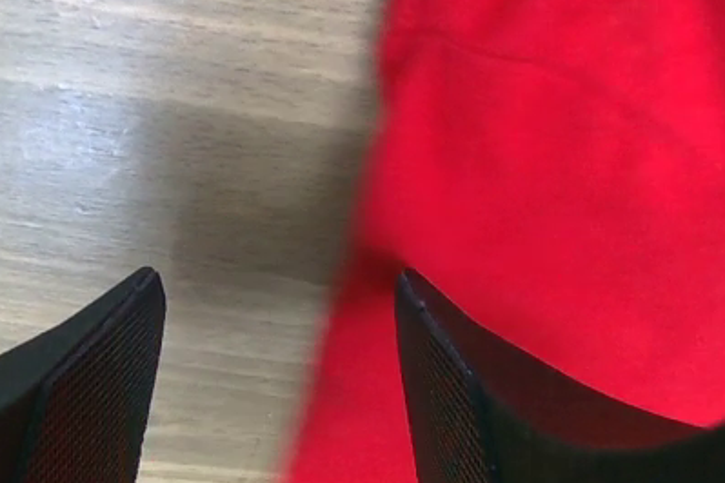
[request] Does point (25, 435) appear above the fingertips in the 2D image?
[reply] No.
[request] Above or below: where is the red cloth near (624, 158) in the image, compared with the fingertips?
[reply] The red cloth near (624, 158) appears above the fingertips in the image.
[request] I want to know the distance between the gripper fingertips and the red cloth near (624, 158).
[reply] My estimate: 8.1 centimeters.
